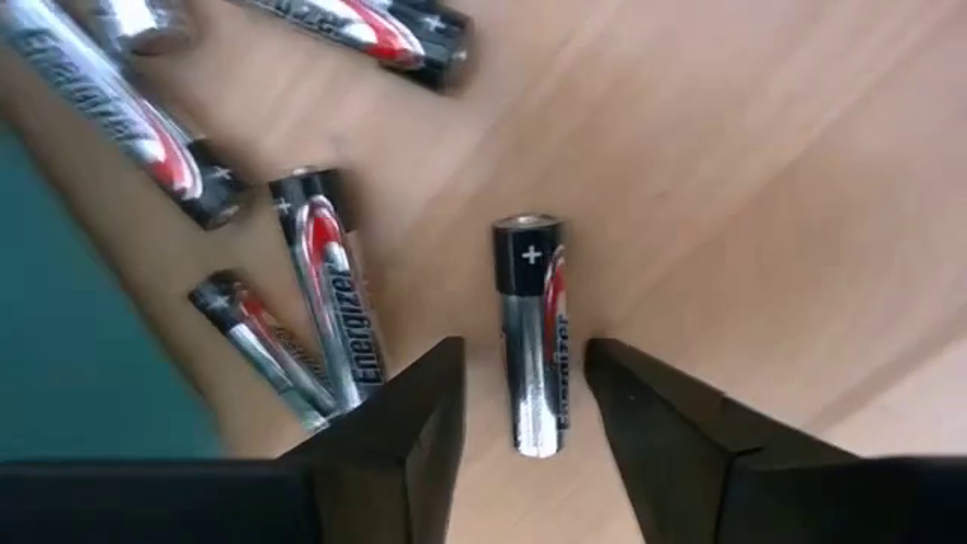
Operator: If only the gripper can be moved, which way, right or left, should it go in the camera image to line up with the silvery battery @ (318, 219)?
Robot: Left.
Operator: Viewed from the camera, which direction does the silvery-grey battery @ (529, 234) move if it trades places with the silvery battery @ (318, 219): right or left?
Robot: Left.
